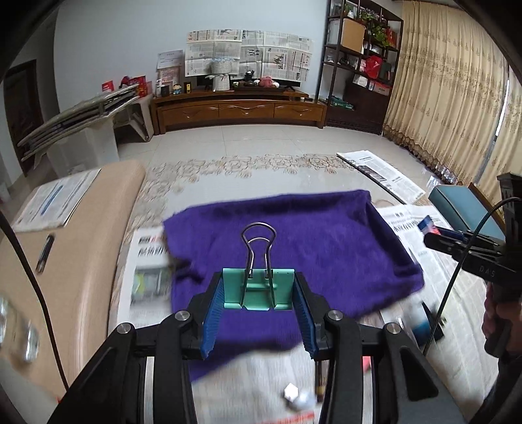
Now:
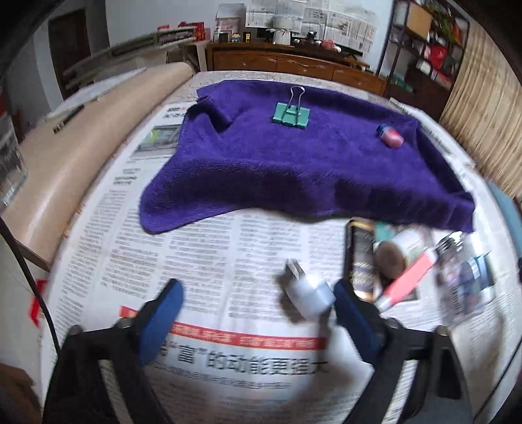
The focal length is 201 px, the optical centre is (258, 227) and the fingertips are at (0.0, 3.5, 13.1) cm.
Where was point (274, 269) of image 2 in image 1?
[277, 391]
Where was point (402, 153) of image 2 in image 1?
[353, 241]
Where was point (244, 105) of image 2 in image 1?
[211, 236]
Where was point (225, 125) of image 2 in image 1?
[203, 276]
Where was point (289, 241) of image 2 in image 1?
[279, 368]
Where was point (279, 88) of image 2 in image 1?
[238, 209]
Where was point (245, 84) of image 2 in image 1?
[207, 211]
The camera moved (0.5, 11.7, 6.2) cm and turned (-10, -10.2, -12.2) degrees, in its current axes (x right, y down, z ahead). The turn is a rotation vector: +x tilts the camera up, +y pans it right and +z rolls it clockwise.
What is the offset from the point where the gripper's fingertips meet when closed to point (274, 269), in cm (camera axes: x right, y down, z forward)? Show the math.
Match in image 1: (277, 391)
Lens distortion: too large to triangulate
Estimated depth ≈ 12.7 cm
Right of the camera = (x - centre x) · depth / focal length = (274 - 258) · 12.7 / 201 = 1.0 cm
Down from the camera = (y - centre y) · depth / focal length = (269 - 227) · 12.7 / 201 = 2.7 cm
From the fingertips = (right, down, depth) - fingertips = (1.0, 2.7, 12.7) - (0.0, 3.5, 13.1) = (1.0, -0.8, -0.4) cm
Would the fingertips close on that exact spot? yes
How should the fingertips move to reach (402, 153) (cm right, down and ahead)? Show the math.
Match in image 1: (353, 241)
Lens distortion: too large to triangulate
Estimated depth ≈ 21.7 cm
Right of the camera ≈ 20.5 cm
Down from the camera ≈ -10.5 cm
From the fingertips = (right, down, depth) - fingertips = (20.5, -10.5, 21.7) - (0.0, 3.5, 13.1) = (20.5, -14.0, 8.6) cm
Would the fingertips close on that exact spot? no
